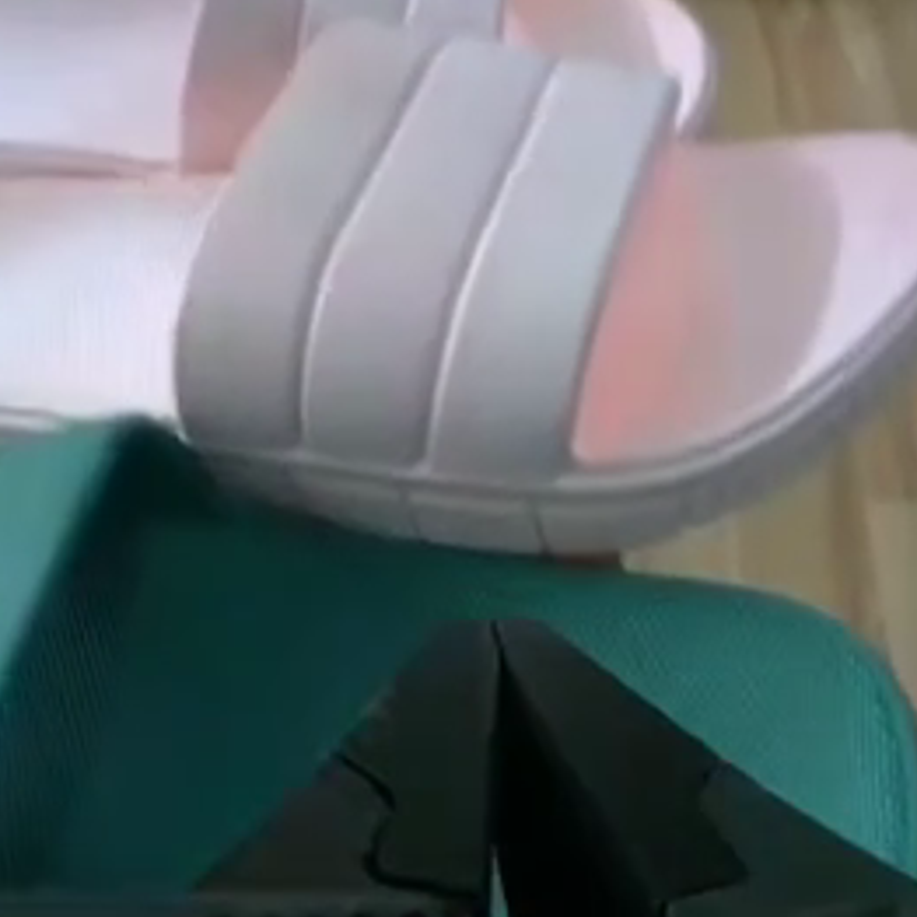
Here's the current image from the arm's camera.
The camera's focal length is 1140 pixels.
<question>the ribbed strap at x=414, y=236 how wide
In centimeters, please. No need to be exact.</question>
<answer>8</answer>
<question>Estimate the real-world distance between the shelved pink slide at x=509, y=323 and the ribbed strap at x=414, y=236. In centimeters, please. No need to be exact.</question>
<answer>3</answer>
